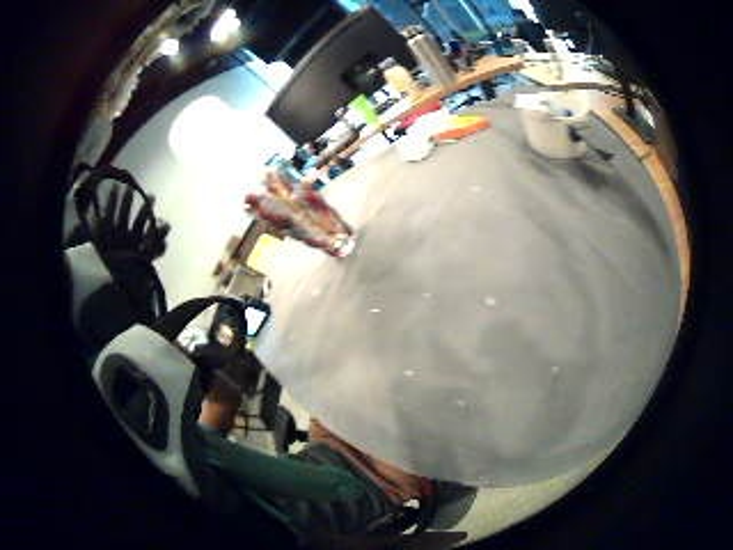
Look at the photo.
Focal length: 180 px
The depth of the surface at column 337, row 317 minus the depth of the surface at column 443, row 260 comes out to 57 millimeters.
The picture puts the surface at column 463, row 134 at a depth of 367 millimeters.
Measured from the camera, the surface at column 392, row 246 is 320 millimeters away.
In the real scene, the surface at column 443, row 260 and the surface at column 392, row 246 are separated by 100 millimeters, point to point.
The distance from the camera to the surface at column 310, row 262 is 453 millimeters.
